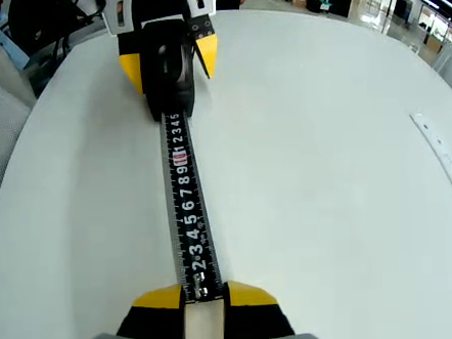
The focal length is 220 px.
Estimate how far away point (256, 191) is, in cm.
16.0
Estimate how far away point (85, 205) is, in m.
0.161
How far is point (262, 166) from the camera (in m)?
0.171
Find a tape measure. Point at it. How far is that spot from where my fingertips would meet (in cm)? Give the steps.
Where the fingertips would meet: at (214, 281), depth ≈ 12.5 cm
Tape measure: at (197, 269), depth ≈ 11.4 cm
Ahead = object depth - fingertip depth = 11.4 - 12.5 = -1.1 cm
Right of the fingertips ≈ -0.9 cm
Down from the fingertips ≈ -1.3 cm
Total distance = √(ahead² + right² + down²) = √((-1.1)² + (-0.9)² + (-1.3)²) = 1.9 cm
